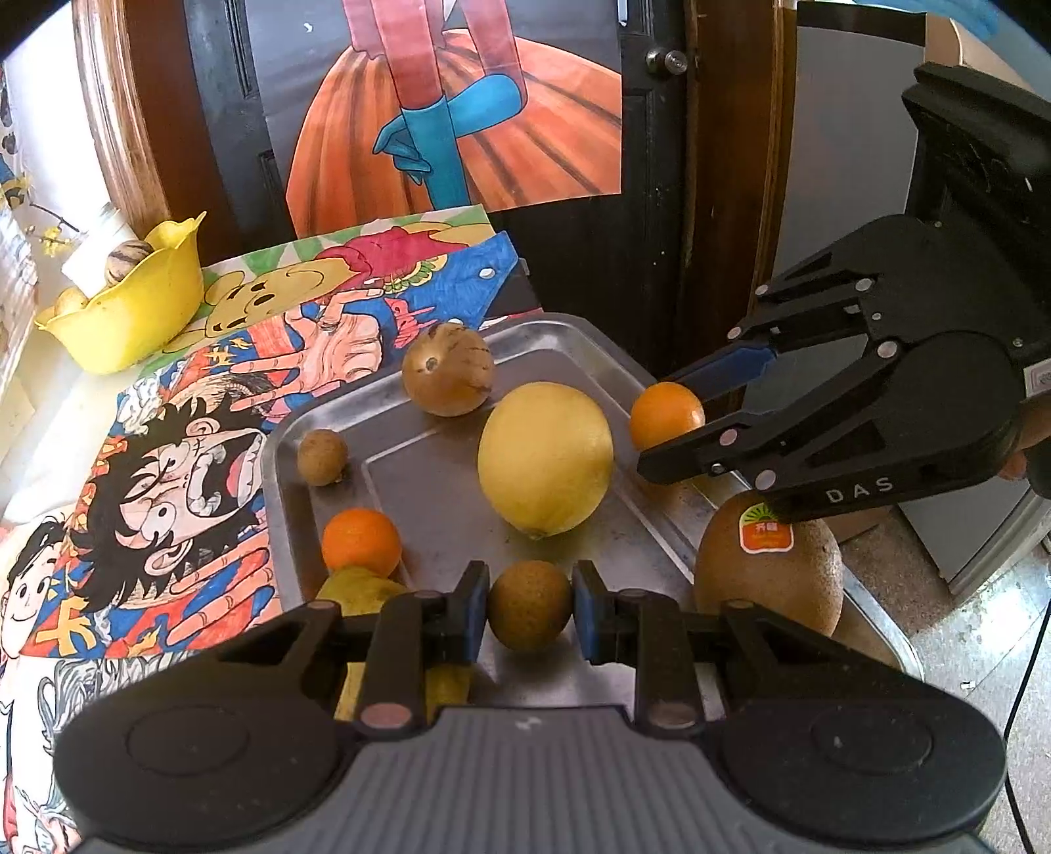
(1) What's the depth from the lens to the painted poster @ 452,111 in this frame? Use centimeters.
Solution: Approximately 63 centimeters.
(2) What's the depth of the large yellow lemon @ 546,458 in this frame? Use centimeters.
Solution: Approximately 18 centimeters.
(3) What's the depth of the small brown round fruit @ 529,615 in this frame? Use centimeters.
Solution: Approximately 14 centimeters.
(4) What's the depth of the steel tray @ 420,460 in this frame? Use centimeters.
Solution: Approximately 24 centimeters.
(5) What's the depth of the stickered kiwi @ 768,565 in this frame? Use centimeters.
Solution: Approximately 13 centimeters.
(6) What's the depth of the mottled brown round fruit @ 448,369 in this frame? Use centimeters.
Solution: Approximately 23 centimeters.
